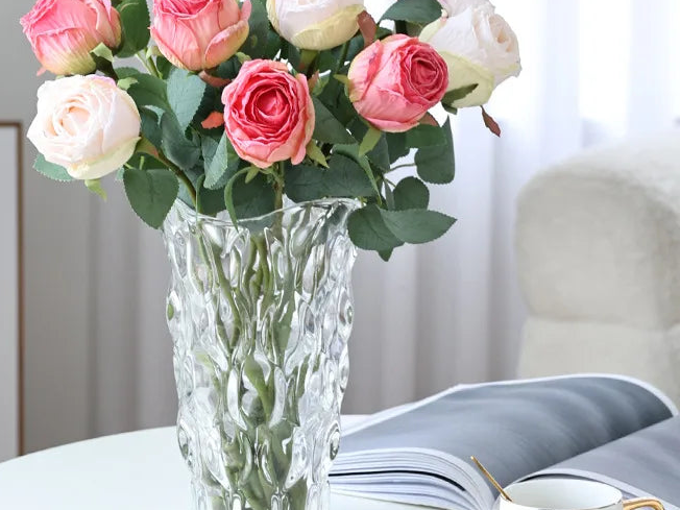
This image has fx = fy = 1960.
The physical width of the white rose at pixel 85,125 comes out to 0.07 m.
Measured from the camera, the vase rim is 1.35 m away.
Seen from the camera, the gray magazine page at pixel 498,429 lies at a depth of 1.58 m.
